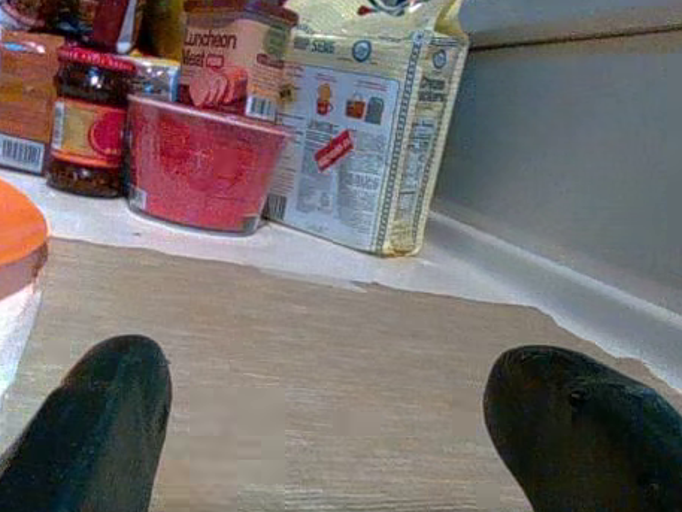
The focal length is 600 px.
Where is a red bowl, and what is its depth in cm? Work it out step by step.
Pixel: (200, 166)
Edges: (127, 153), (269, 182)
Span in the image = √((269 - 127)² + (182 - 153)²) = 145 px
True span ≈ 11.1 cm
Distance = focal length × true span / span in the image = 600 × 11.1 / 145 = 45.9 cm
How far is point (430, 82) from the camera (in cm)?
47.9
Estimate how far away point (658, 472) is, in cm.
6.5
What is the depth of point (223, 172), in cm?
44.1
